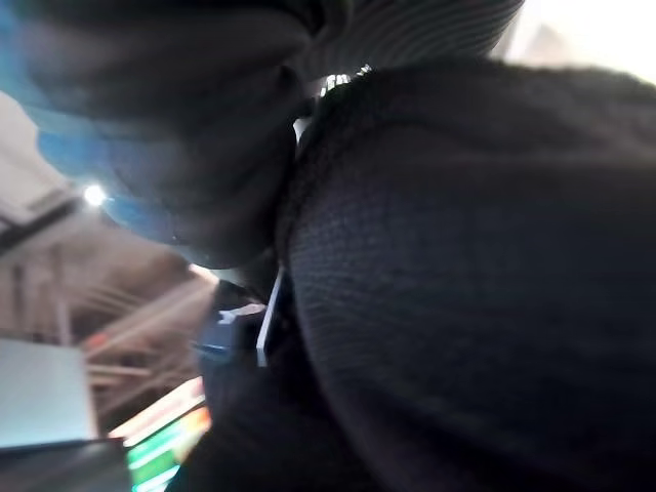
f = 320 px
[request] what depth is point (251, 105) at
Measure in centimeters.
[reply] Around 6.4 cm
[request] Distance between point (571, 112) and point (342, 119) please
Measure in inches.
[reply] Around 1.7 in
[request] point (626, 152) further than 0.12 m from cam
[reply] No
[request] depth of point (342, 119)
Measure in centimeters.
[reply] Around 7.0 cm
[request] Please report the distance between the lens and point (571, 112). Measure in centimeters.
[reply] Around 6.1 cm
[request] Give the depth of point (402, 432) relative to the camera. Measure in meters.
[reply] Around 0.064 m
